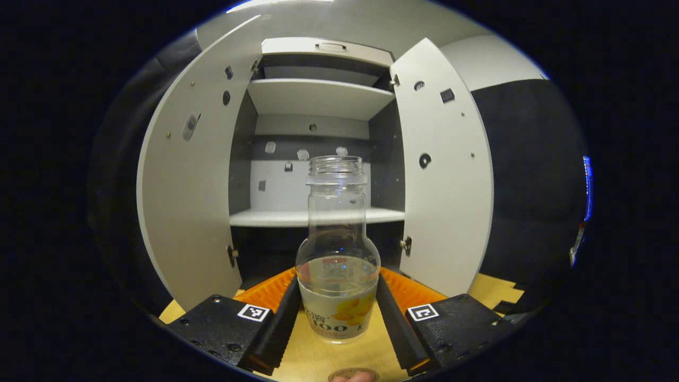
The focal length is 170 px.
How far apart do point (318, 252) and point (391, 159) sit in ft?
1.594

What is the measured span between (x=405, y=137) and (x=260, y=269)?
23.98 inches

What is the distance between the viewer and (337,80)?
569mm

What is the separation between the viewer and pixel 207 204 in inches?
9.09

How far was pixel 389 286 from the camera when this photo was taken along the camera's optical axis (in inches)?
4.05

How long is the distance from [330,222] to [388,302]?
0.239ft

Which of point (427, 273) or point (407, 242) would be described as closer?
point (427, 273)

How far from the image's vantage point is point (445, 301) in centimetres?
6.3

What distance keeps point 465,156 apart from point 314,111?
0.561 metres

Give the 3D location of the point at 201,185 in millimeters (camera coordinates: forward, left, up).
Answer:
(210, 225, 15)

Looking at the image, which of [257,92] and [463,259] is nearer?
[463,259]

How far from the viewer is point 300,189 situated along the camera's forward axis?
0.614 metres

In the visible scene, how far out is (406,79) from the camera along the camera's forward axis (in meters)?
0.372

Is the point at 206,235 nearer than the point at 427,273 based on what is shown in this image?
Yes

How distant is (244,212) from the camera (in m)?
0.455

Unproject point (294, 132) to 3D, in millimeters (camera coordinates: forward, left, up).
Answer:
(604, 171, 270)

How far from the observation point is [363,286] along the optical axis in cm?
9.4
